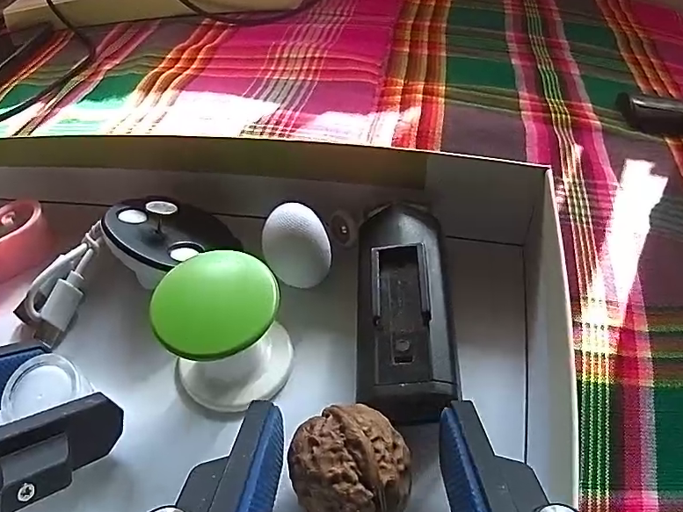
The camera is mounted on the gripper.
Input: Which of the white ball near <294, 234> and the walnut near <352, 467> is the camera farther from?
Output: The white ball is the farther one.
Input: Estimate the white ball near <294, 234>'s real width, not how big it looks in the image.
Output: Probably around 21 millimeters.
